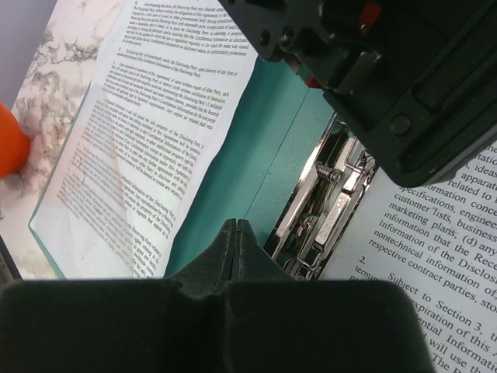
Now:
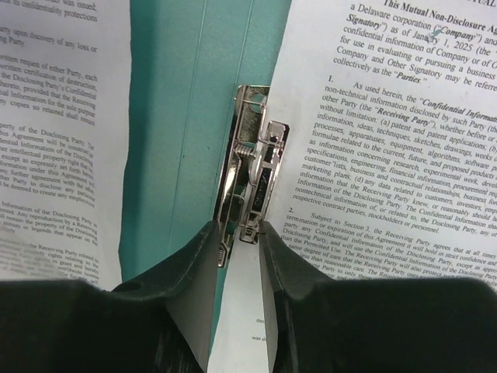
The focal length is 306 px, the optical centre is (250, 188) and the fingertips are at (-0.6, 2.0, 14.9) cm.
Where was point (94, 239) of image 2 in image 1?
[168, 233]
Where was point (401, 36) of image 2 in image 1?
out of view
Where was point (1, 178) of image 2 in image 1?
[141, 165]
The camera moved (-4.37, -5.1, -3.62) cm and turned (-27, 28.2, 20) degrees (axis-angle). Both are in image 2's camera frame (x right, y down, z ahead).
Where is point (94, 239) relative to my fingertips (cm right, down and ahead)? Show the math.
In image 1: (168, 233)
Lens distortion: small
Without the rotation = (168, 233) rotated by (27, -28.2, -20) degrees = (-40, 144)
Shift in x = -40 - 94 = -134 px
Pixels from centre = -40 - 250 = -290 px
Depth = (focal length * move right - pixels from centre * move ahead) / shift = (306 * (-4.37) - (-290) * (-3.62)) / (-134) = (-1337.22 - 1049.8) / (-134) = -2387.02 / (-134) = 17.8 cm
Right of the camera = (x - centre x) * depth / focal length = (94 - 250) * 17.8 / 306 = -9.1 cm
Down from the camera = (y - centre y) * depth / focal length = (239 - 188) * 17.8 / 306 = 3.0 cm
From the fingertips = (right, down, depth) - fingertips = (-9.1, 3.0, 17.8) - (-0.6, 2.0, 14.9) = (-8.5, 1.0, 2.9) cm
Between the fingers? no
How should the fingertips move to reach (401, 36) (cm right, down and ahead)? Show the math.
In image 1: out of view, so can't triangulate
Depth: about 13.7 cm
Right of the camera: about 6.9 cm
Down from the camera: about -6.9 cm
From the fingertips = (right, down, depth) - fingertips = (6.9, -6.9, 13.7) - (-0.6, 2.0, 14.9) = (7.5, -8.9, -1.2) cm
Between the fingers? no
